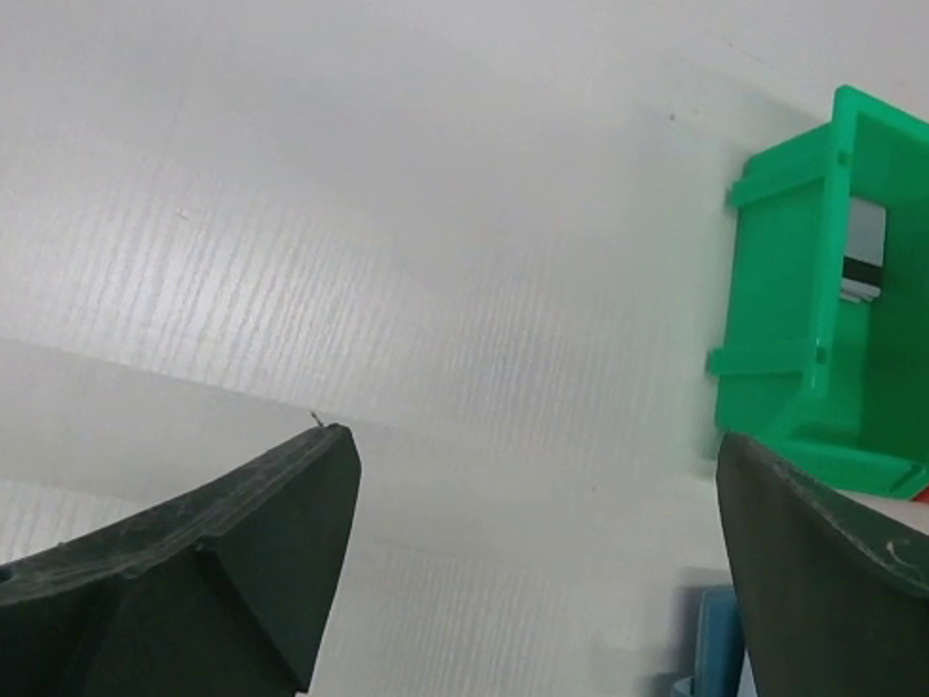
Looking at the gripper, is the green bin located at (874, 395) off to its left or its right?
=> To grasp the green bin located at (874, 395), the jaws have to slide right.
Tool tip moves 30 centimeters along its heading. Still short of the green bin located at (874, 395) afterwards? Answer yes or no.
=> no
